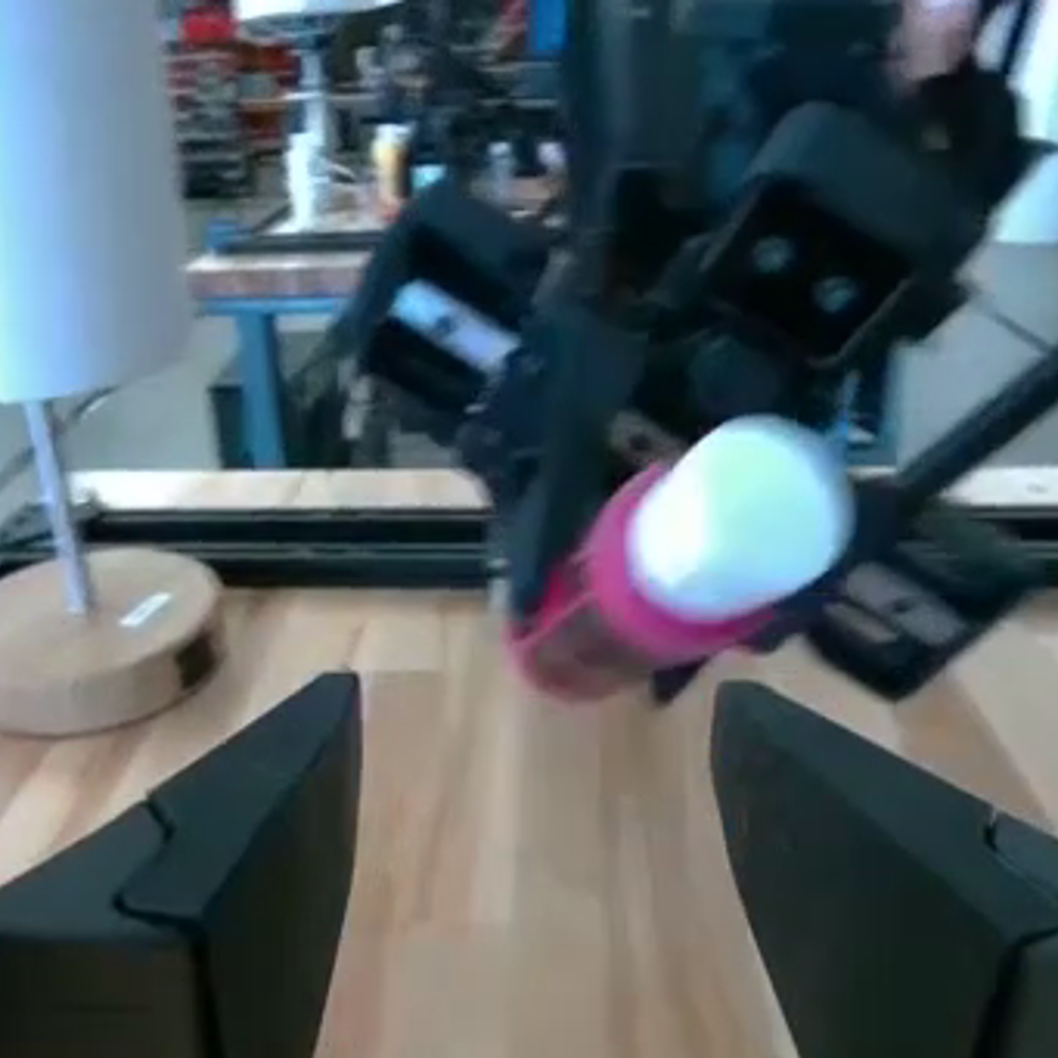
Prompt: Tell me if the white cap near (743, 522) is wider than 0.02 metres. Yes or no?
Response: Yes.

